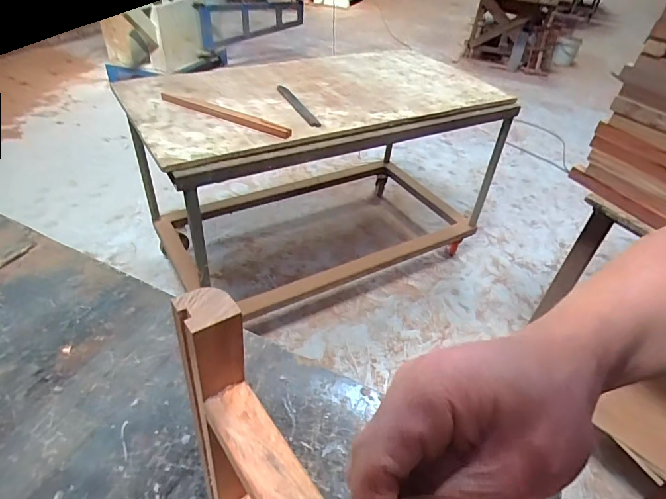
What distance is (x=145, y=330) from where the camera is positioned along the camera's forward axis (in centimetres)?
62.0

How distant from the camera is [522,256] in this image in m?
1.868

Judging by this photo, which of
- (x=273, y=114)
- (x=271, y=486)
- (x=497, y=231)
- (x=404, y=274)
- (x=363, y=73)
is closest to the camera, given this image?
(x=271, y=486)

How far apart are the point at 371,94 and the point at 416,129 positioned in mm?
210

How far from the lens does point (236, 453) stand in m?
0.247

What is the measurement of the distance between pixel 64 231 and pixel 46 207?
0.194 metres

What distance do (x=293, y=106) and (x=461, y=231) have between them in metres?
0.845

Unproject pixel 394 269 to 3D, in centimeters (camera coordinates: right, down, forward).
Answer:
(25.4, 8.3, 174.1)

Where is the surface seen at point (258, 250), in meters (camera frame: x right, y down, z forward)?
(-0.318, 0.004, 1.812)

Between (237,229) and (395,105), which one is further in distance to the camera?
(237,229)

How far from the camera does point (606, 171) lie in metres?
0.936

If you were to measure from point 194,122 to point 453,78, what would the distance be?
0.896m

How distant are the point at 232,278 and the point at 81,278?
39.99 inches

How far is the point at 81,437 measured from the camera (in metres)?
0.496

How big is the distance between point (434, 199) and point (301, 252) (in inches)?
27.31

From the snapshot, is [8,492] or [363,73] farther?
[363,73]

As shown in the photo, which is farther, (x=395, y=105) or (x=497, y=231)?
(x=497, y=231)

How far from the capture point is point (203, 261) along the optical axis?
1.130 meters

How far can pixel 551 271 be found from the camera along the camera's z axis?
1.805m

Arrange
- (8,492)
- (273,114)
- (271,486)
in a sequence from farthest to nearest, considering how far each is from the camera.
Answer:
(273,114) → (8,492) → (271,486)

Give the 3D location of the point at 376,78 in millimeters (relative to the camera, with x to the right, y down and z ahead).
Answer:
(148, -583, 1447)

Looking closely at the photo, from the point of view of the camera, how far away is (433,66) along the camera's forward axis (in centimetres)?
156.8

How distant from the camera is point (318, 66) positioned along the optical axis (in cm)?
147.1
